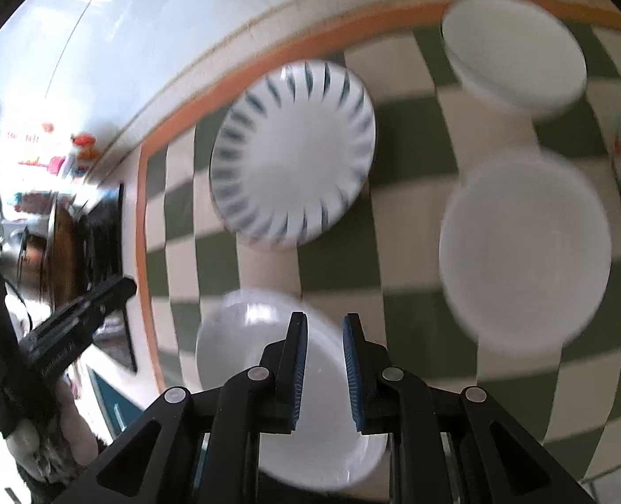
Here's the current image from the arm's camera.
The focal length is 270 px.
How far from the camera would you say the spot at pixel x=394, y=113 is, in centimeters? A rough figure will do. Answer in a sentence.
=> The camera is separated from the spot at pixel x=394, y=113 by 22 centimeters.
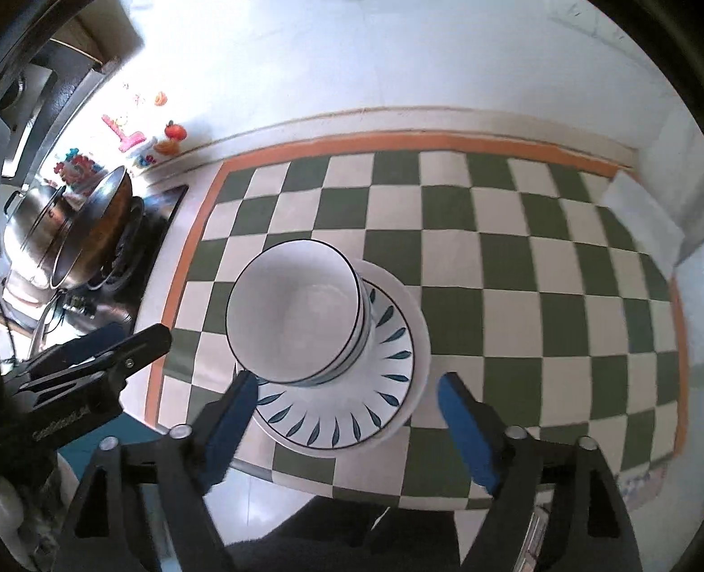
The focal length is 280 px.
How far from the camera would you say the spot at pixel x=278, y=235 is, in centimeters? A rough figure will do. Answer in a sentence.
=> The camera is separated from the spot at pixel x=278, y=235 by 42 centimeters.
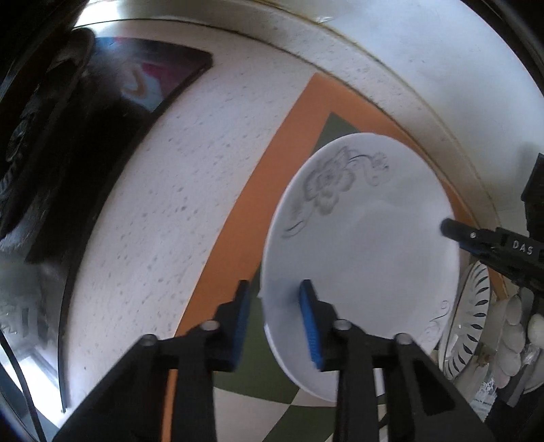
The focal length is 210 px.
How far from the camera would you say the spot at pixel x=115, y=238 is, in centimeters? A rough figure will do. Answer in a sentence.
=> The camera is separated from the spot at pixel x=115, y=238 by 11 centimeters.
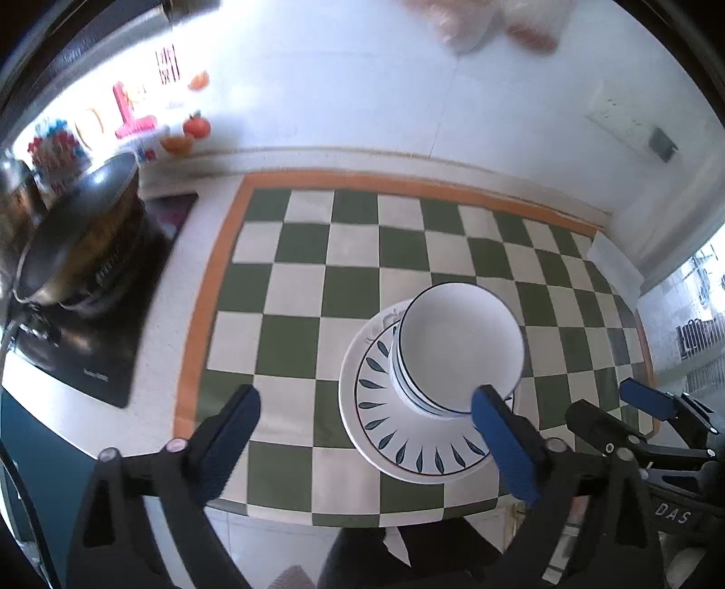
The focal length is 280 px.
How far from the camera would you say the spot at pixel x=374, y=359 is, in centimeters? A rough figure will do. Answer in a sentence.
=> The camera is separated from the spot at pixel x=374, y=359 by 29 centimeters.
